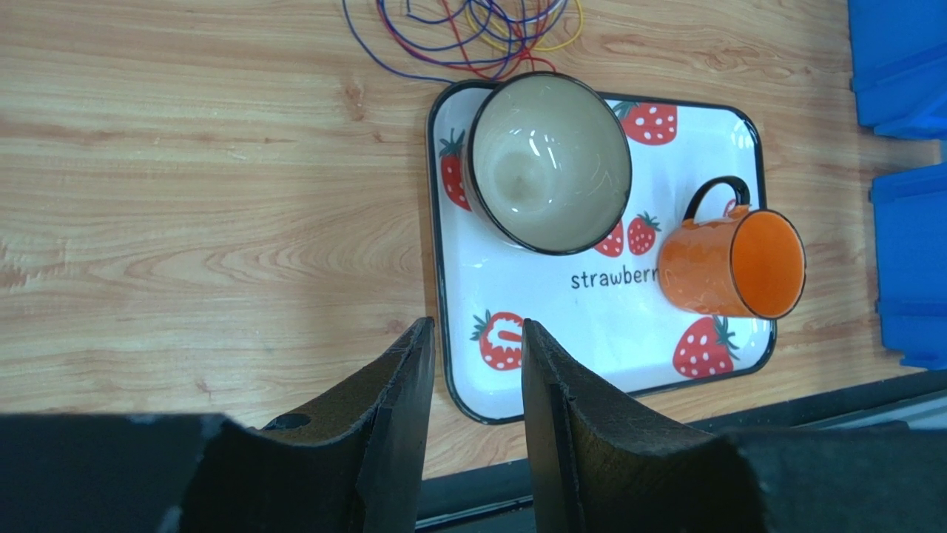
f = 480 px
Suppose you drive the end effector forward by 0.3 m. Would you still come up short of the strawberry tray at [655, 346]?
No.

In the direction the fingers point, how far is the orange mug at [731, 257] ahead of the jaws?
0.165 m.

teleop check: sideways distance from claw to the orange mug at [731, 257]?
0.193 m right.

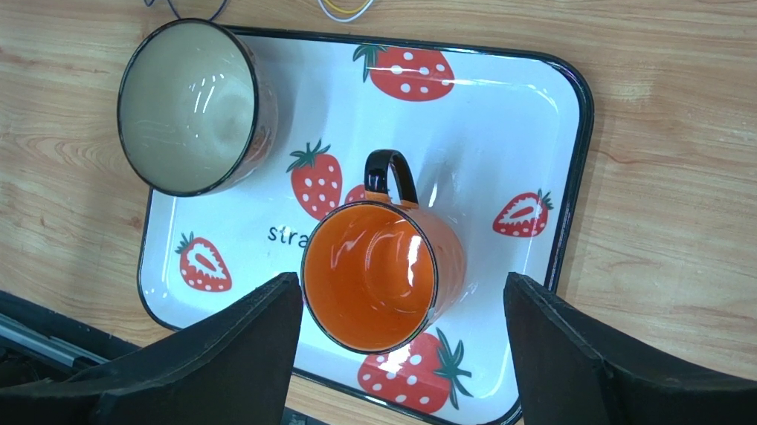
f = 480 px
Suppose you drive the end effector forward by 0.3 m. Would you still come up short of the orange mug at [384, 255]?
No.

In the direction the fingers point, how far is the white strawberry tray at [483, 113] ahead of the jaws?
0.198 m.

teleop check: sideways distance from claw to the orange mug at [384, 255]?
0.013 m left.

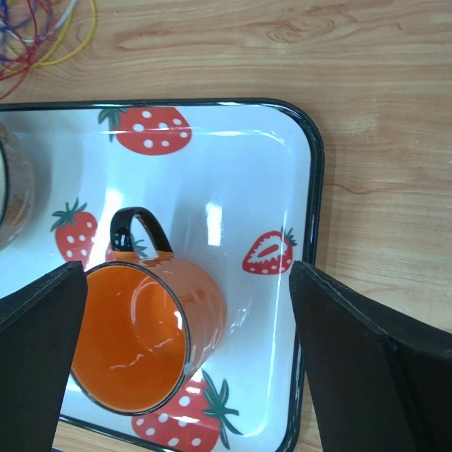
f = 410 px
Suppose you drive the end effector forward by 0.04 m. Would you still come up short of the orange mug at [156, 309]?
Yes.

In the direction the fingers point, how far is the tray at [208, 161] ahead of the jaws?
0.150 m.

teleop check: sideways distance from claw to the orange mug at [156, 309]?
0.024 m left.

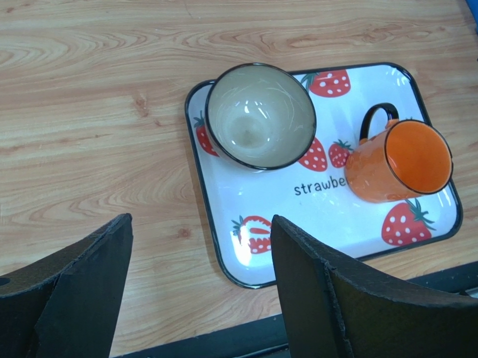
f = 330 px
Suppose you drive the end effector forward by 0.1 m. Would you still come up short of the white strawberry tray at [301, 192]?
Yes.

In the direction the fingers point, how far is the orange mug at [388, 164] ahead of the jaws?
0.165 m.

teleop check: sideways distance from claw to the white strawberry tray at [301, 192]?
0.128 m right.

